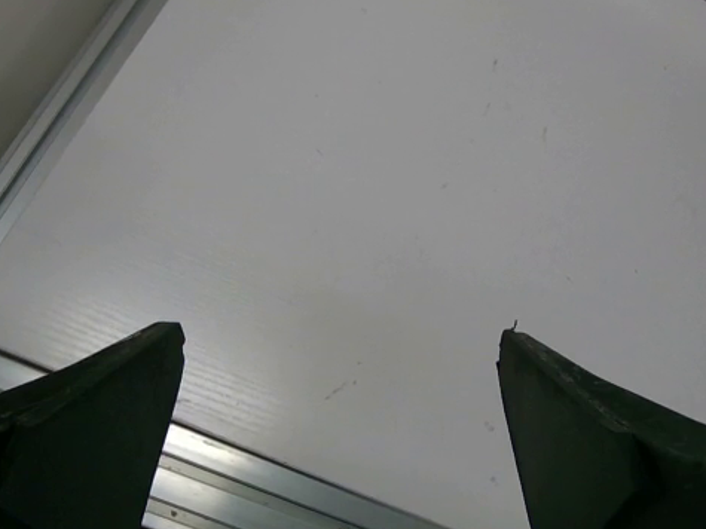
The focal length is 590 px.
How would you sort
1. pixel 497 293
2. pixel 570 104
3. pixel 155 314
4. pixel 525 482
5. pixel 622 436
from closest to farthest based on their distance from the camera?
pixel 622 436, pixel 525 482, pixel 155 314, pixel 497 293, pixel 570 104

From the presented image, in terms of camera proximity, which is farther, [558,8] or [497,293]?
[558,8]

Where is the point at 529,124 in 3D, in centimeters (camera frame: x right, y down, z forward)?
(17.5, -13.8, 57.5)

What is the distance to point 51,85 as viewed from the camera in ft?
1.573

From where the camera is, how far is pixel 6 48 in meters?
0.426

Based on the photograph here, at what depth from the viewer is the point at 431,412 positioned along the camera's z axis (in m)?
0.453

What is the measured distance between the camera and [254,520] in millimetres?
398

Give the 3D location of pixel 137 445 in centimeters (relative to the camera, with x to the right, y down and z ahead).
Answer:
(-4.5, 3.8, 12.1)

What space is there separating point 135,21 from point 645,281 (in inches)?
20.44

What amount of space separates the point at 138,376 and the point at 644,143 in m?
0.619

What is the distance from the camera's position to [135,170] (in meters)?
0.453

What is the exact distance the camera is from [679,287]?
1.833ft

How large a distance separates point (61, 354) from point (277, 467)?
167 millimetres

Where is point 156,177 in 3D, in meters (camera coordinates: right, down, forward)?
(-0.152, -0.067, 0.455)

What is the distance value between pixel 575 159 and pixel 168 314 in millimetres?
410

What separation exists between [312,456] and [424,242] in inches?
7.79

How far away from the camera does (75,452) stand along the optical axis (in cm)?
9.5

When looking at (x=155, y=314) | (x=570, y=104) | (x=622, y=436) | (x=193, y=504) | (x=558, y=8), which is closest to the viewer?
(x=622, y=436)

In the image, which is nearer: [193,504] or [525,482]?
[525,482]

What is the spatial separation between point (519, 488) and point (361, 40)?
418mm

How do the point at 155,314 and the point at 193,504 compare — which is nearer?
the point at 193,504

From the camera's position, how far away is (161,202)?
1.476 feet

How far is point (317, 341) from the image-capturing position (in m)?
0.447
